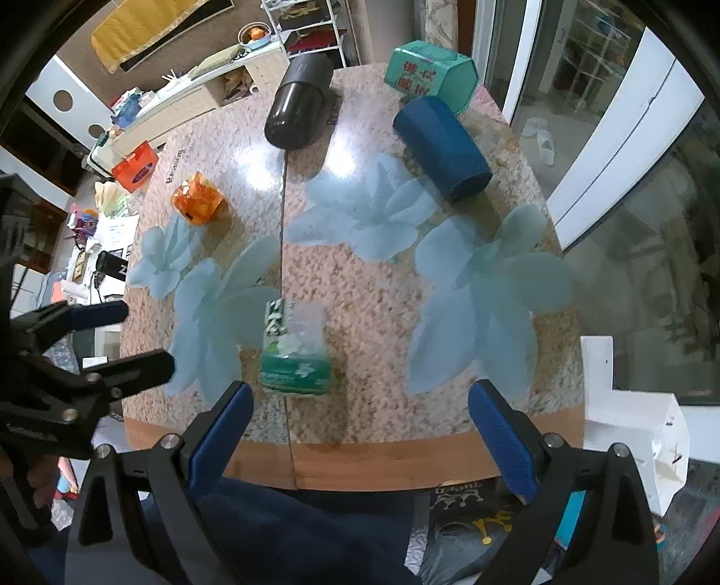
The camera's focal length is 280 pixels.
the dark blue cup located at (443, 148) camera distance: 24 centimeters
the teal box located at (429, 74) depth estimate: 24 centimeters
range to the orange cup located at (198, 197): 29 centimeters
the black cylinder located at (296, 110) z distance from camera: 28 centimeters
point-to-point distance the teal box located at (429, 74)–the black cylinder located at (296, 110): 17 centimeters
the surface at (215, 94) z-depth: 127 centimeters
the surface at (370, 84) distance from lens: 36 centimeters
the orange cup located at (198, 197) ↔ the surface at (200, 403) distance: 26 centimeters
